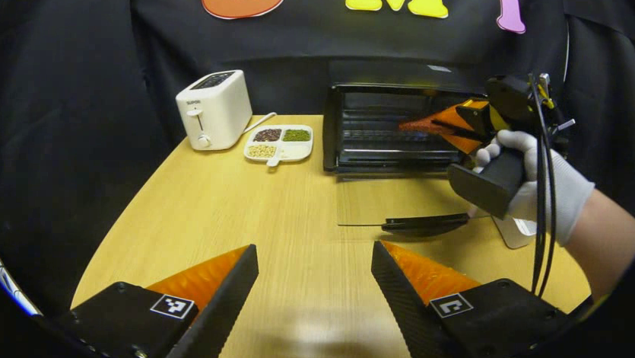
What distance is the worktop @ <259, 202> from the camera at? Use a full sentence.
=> The image puts the worktop @ <259, 202> at a depth of 40.4 centimetres.
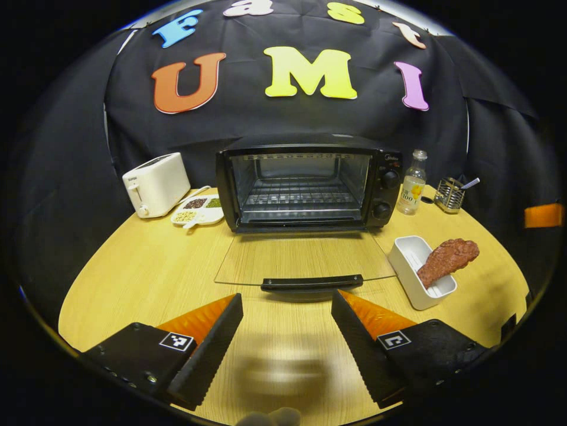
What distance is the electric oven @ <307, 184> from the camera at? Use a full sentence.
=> The image puts the electric oven @ <307, 184> at a depth of 48.9 centimetres.
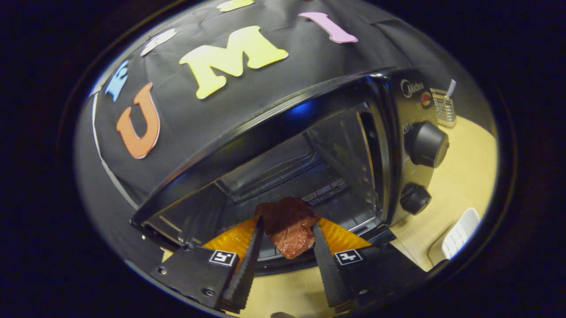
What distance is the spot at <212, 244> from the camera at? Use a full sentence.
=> The image puts the spot at <212, 244> at a depth of 8.3 centimetres.
